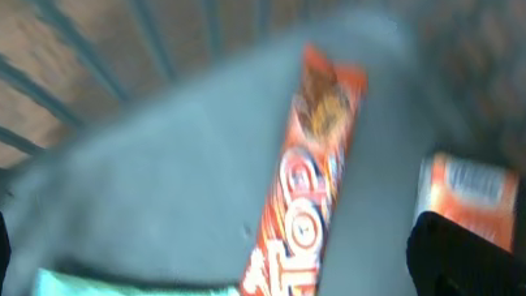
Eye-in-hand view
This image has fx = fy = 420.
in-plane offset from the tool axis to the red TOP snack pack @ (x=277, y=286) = Right: 5cm, down: 16cm.
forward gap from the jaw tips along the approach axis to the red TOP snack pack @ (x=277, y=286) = 11cm.
